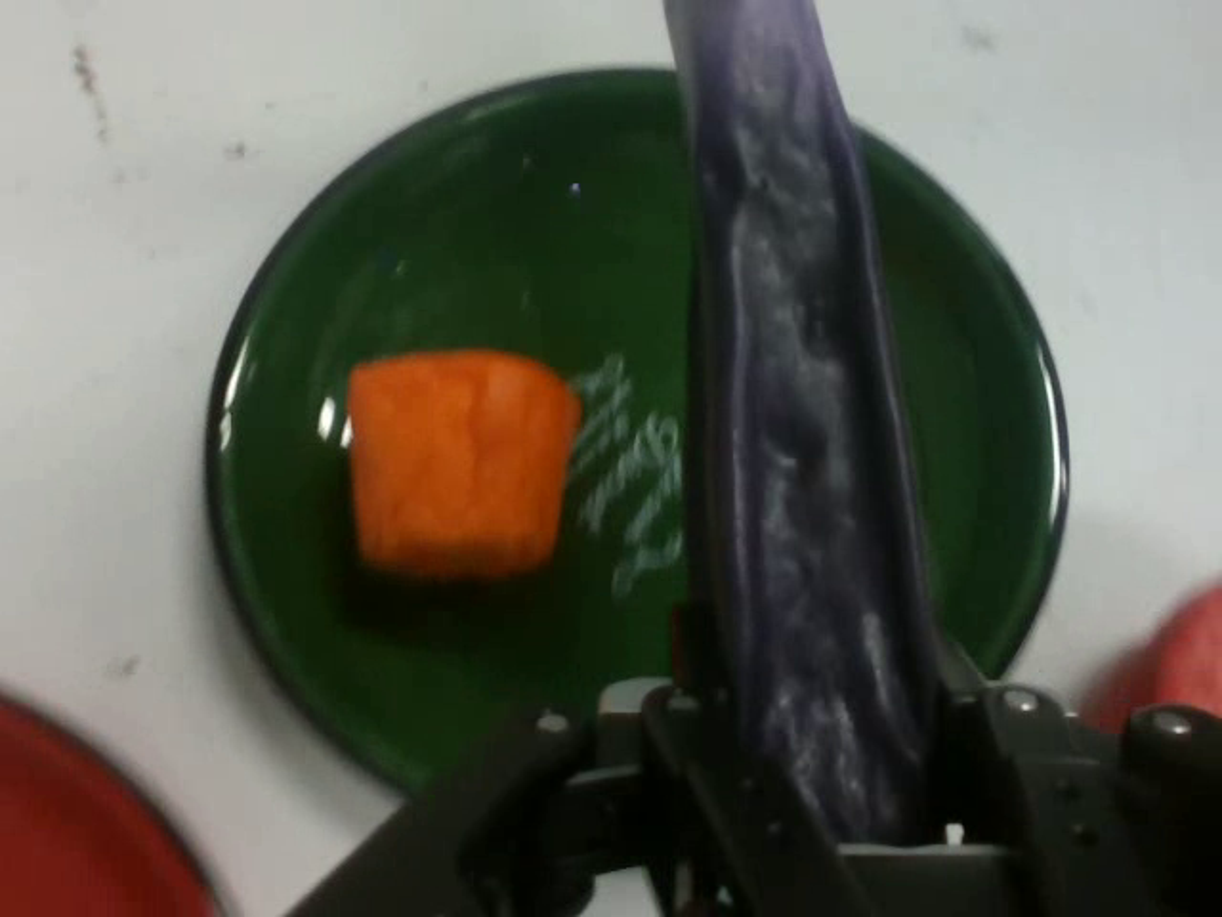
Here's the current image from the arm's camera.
Q1. For the orange block, is its width over 2.8 cm? Return JSON.
A1. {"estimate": true}

